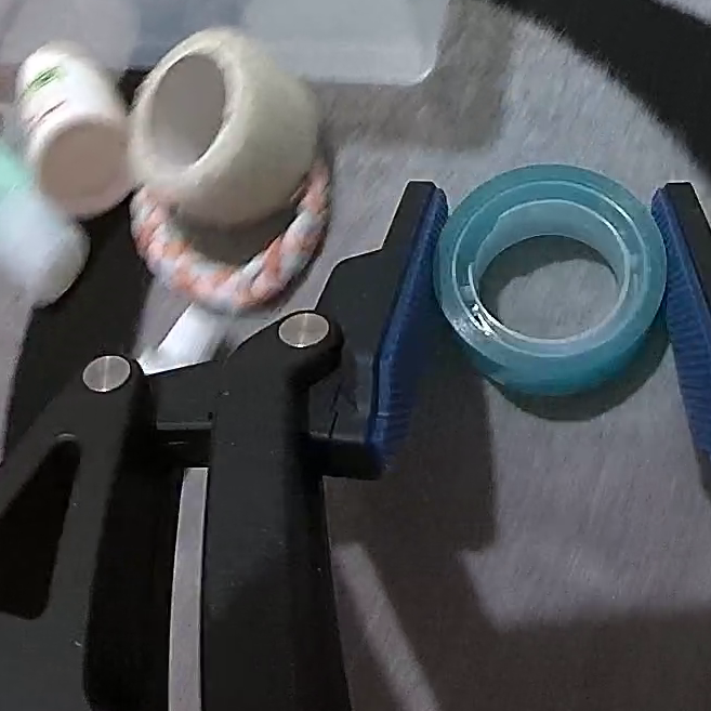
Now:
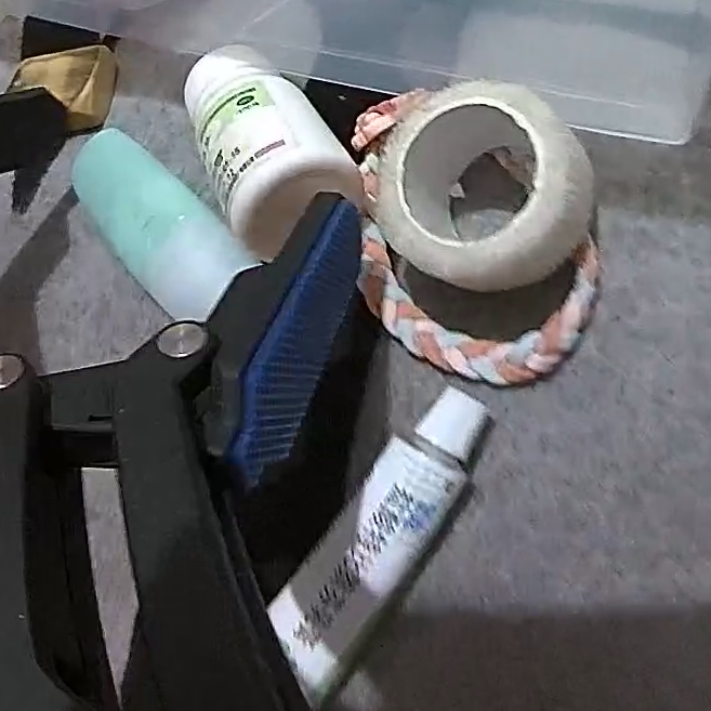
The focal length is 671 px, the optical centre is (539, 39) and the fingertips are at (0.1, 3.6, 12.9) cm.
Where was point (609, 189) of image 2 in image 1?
[352, 130]
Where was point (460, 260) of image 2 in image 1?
[173, 190]
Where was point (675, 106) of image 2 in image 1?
[411, 46]
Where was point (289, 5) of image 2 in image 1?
[112, 7]
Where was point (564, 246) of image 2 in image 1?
[275, 172]
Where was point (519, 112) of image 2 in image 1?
[226, 51]
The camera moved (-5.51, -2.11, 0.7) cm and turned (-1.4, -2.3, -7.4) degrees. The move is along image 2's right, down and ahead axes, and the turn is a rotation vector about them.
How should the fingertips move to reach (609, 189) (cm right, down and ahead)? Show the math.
In image 1: (352, 130)
Lens distortion: small
Without the rotation = (352, 130) rotated by (1.4, 2.3, 7.4) degrees = (372, 90)
Disparity in x = 372 − 609 = -237 px
Pixels from centre = 372 − 539 = -167 px
Depth = (focal length × move right − pixels from centre × move ahead) ÷ disparity = (671 × (-5.51) − (-167) × 0.7) ÷ (-237) = (-3697.21 − (-116.9)) ÷ (-237) = -3580.31 ÷ (-237) = 15.1 cm
Right of the camera = (x − centre x) × depth ÷ focal length = (609 − 539) × 15.1 ÷ 671 = 1.6 cm
Down from the camera = (y − centre y) × depth ÷ focal length = (189 − 39) × 15.1 ÷ 671 = 3.4 cm
Offset = (right, down, depth) − fingertips = (1.6, 3.4, 15.1) − (0.1, 3.6, 12.9) = (1.5, -0.2, 2.2) cm
Would closing now pinch that exact spot? no
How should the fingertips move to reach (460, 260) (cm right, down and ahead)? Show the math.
In image 1: (173, 190)
Lens distortion: too large to triangulate
Depth ≈ 11.1 cm
Right of the camera ≈ -1.4 cm
Down from the camera ≈ 3.8 cm
Offset = (right, down, depth) − fingertips = (-1.4, 3.8, 11.1) − (0.1, 3.6, 12.9) = (-1.5, 0.2, -1.8) cm
Would closing now pinch that exact spot? yes
